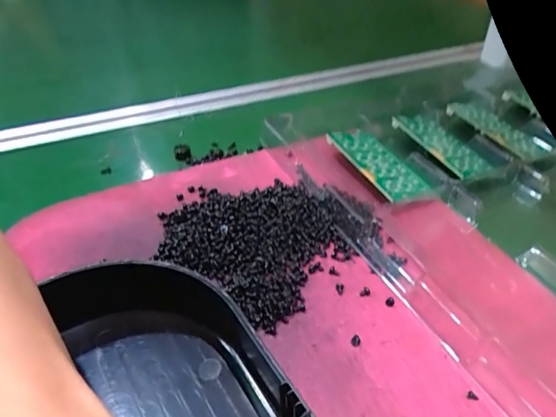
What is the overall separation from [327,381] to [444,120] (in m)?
0.286

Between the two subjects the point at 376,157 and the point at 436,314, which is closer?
the point at 436,314

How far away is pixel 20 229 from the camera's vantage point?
33.7 centimetres

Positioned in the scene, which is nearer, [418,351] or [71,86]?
[418,351]

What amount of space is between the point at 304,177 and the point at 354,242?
0.253 feet

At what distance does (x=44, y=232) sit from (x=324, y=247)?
0.654 ft

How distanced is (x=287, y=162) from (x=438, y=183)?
11.8 cm

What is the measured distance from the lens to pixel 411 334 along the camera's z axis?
10.34 inches

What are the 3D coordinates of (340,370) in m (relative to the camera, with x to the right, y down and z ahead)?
(0.032, 0.085, 0.245)

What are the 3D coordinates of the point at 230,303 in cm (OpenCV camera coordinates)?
(-2.3, 4.6, 22.5)

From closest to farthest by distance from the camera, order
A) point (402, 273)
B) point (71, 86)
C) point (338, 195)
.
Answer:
point (402, 273), point (338, 195), point (71, 86)

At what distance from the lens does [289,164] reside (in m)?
0.382

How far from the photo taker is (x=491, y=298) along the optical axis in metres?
0.279

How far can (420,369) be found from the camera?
0.810 feet

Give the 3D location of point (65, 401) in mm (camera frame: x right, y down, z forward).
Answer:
(-76, 69, 167)

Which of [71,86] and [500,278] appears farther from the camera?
[71,86]

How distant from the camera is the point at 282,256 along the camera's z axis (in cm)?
30.1

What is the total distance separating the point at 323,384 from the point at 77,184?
0.899ft

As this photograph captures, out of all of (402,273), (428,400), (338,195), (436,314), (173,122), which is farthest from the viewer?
(173,122)

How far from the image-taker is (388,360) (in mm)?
251

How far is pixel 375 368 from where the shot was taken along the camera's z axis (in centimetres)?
24.7

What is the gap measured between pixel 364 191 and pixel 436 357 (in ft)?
0.457

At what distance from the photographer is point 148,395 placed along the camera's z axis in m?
0.238
